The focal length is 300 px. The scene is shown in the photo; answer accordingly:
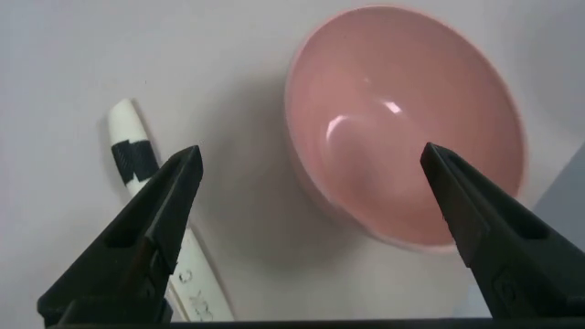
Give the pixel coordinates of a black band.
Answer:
(137, 169)

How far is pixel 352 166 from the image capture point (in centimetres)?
22.2

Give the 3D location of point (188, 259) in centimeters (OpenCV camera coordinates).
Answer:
(-6.1, 5.4, 17.8)

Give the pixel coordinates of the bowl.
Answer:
(412, 119)

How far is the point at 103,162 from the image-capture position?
19.6 centimetres

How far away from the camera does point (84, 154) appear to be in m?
0.195

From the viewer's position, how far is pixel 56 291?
0.063 meters

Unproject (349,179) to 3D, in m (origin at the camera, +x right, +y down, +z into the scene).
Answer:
(0.042, 0.008, 0.218)

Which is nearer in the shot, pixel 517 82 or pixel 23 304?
pixel 23 304

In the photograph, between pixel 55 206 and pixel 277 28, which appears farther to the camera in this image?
pixel 277 28

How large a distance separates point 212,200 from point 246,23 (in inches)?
6.09

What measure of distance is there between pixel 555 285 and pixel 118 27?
28.4 cm

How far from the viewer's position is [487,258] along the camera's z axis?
8.2cm

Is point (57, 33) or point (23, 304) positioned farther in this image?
point (57, 33)

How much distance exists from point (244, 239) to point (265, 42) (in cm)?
16.2

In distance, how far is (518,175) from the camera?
0.166 metres

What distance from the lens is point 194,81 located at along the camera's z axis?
0.226 metres

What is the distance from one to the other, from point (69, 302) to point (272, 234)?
14.7 centimetres

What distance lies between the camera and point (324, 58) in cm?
19.9
